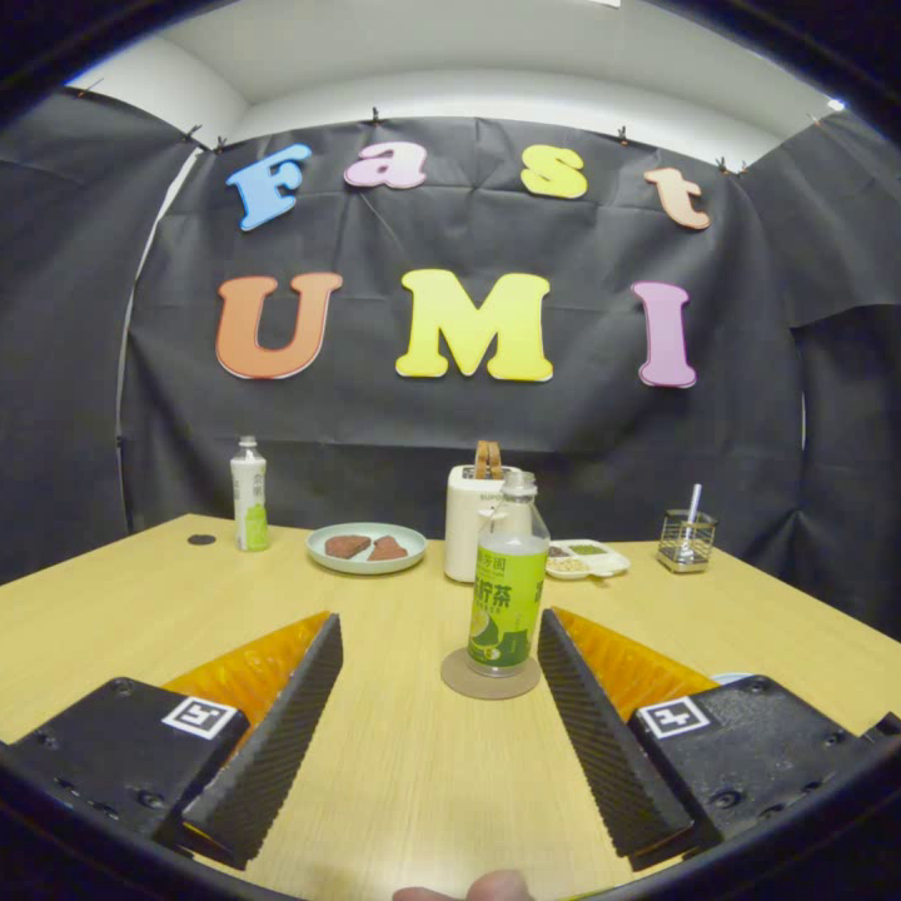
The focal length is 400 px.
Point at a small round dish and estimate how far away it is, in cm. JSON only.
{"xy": [364, 567], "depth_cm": 53.2}
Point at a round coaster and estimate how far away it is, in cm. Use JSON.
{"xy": [481, 686], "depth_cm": 29.0}
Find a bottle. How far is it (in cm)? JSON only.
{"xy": [514, 539], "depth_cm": 30.2}
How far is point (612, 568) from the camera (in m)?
0.556
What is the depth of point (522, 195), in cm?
77.5
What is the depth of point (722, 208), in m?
0.721
